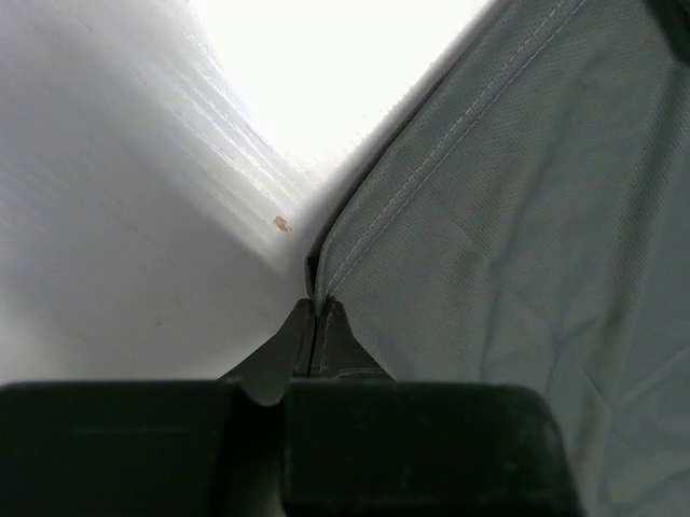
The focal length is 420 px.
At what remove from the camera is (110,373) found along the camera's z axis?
0.485ft

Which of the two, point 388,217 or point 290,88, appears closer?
point 290,88

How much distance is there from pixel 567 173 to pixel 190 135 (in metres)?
0.148

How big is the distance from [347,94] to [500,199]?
79mm

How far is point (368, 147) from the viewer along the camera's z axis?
140 millimetres

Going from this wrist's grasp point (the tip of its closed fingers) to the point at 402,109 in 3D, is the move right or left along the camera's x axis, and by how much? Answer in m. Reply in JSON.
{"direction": "right", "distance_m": 0.026}

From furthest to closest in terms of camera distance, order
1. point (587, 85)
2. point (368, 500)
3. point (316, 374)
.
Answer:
point (587, 85)
point (316, 374)
point (368, 500)

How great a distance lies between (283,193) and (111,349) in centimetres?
8.0

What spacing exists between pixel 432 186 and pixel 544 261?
0.247 feet

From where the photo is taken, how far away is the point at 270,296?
155mm

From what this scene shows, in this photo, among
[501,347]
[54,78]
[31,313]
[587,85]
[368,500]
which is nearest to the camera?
[368,500]

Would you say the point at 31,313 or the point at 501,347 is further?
the point at 501,347

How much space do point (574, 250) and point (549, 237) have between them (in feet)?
0.063

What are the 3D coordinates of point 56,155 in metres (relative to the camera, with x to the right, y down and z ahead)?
(-0.075, -0.027, 0.113)

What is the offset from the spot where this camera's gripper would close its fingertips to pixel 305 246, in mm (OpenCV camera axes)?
(-6, -21, 0)

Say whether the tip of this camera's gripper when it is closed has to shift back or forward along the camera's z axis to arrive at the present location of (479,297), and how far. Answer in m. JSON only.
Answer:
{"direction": "forward", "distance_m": 0.041}

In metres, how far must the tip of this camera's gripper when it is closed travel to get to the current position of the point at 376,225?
0.035

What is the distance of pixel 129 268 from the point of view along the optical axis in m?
0.133

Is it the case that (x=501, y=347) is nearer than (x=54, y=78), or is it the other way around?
(x=54, y=78)

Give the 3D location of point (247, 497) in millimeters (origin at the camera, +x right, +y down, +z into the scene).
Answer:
(-11, 30, 52)

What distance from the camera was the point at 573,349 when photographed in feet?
0.760

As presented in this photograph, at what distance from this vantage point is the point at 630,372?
25.1 cm

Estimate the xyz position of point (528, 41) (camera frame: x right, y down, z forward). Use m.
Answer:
(0.063, -0.071, 0.141)

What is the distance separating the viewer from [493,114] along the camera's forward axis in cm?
15.2

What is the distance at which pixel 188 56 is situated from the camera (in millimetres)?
112

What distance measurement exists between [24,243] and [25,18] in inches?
2.31

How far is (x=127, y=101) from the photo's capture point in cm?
11.2
